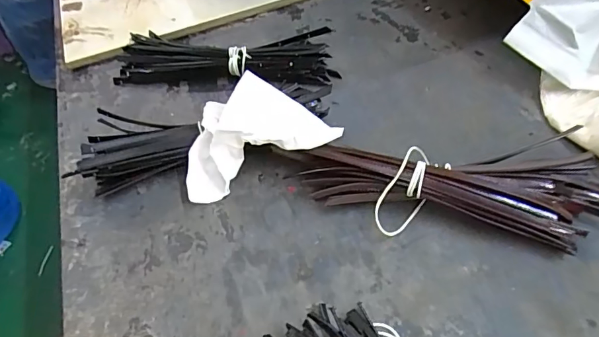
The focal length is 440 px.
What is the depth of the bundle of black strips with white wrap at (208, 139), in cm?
41.0
